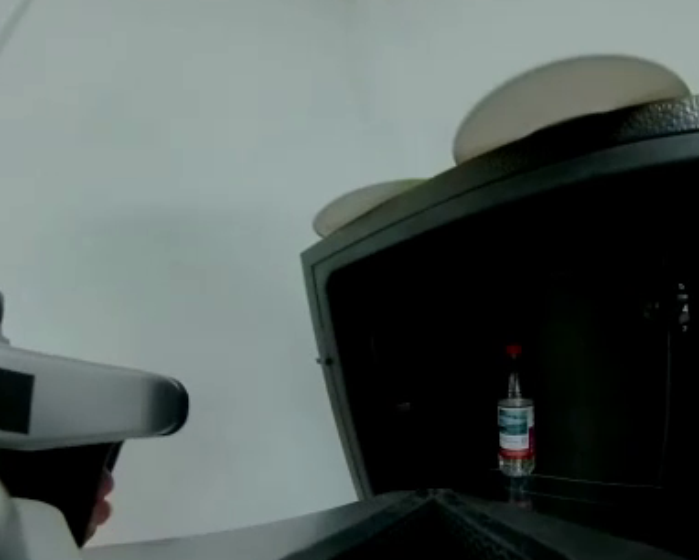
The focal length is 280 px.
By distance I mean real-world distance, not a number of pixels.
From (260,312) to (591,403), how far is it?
593mm

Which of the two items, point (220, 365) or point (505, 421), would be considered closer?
point (505, 421)

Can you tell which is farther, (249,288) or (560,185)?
(249,288)

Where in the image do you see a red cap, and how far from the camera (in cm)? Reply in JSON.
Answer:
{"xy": [515, 350], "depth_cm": 36.2}

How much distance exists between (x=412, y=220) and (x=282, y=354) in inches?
16.92

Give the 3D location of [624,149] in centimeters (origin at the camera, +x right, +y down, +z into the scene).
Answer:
(11.4, -7.0, 8.5)

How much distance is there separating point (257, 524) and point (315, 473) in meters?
0.154

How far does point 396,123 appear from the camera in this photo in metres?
0.747

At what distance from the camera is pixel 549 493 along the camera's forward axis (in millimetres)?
276

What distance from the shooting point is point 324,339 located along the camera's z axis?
26.5 centimetres

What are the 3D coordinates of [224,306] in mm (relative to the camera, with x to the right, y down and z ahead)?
(-223, 39, 501)

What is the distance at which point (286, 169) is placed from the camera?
63.5cm

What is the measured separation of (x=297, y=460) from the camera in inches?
18.98

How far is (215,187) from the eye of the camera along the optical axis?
540mm

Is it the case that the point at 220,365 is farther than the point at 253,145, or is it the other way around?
the point at 253,145

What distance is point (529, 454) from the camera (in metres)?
0.306

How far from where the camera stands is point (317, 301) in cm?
27.2

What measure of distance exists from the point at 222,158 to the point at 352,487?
2.422ft
